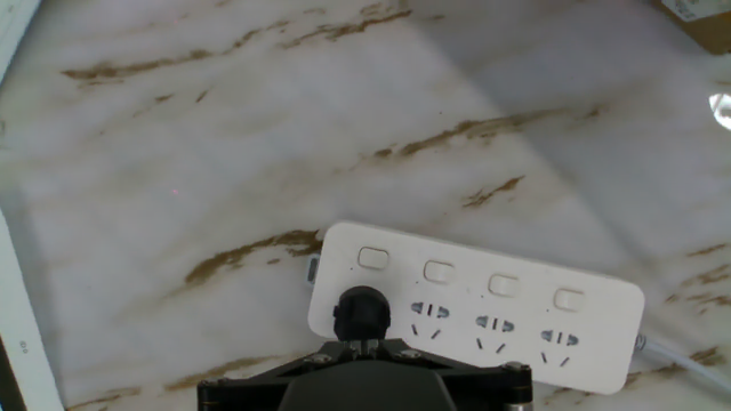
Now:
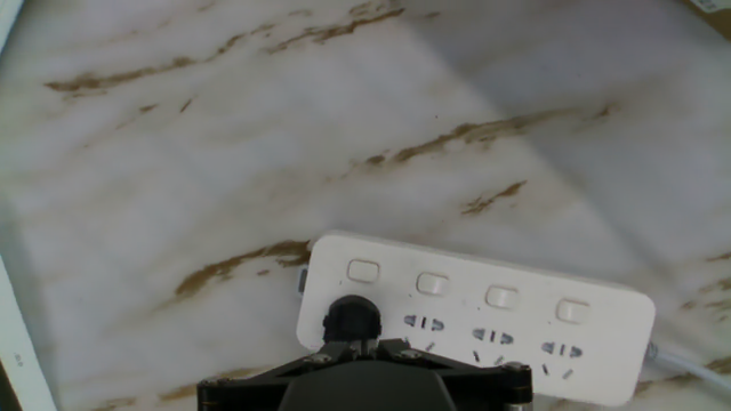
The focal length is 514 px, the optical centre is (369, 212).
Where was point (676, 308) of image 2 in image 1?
[661, 301]
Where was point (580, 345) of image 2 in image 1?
[577, 333]
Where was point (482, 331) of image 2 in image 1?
[485, 319]
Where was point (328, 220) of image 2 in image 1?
[336, 211]
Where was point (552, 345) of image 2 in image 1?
[550, 333]
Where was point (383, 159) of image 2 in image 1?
[390, 152]
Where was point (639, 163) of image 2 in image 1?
[628, 162]
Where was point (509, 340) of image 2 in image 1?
[511, 328]
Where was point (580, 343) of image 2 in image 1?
[577, 331]
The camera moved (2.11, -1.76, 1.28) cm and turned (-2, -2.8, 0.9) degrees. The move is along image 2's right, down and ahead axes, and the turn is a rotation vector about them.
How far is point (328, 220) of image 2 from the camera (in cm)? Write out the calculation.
Same point in image 1: (336, 211)
Lens distortion: small
Without the rotation = (336, 211) rotated by (2, 2.8, -0.9) degrees = (361, 193)
Shift in x = 361 − 328 = 33 px
Pixels from centre = 361 − 369 = -8 px
Depth = (focal length × move right − pixels from centre × move ahead) ÷ shift = (514 × 2.11 − (-8) × 1.28) ÷ 33 = (1084.54 − (-10.24)) ÷ 33 = 1094.78 ÷ 33 = 33.2 cm
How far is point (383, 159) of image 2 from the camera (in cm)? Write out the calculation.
Same point in image 1: (390, 152)
Lens distortion: small
Without the rotation = (390, 152) rotated by (2, 2.8, -0.9) degrees = (414, 133)
Shift in x = 414 − 383 = 31 px
Pixels from centre = 414 − 369 = 45 px
Depth = (focal length × move right − pixels from centre × move ahead) ÷ shift = (514 × 2.11 − 45 × 1.28) ÷ 31 = (1084.54 − 57.6) ÷ 31 = 1026.94 ÷ 31 = 33.1 cm
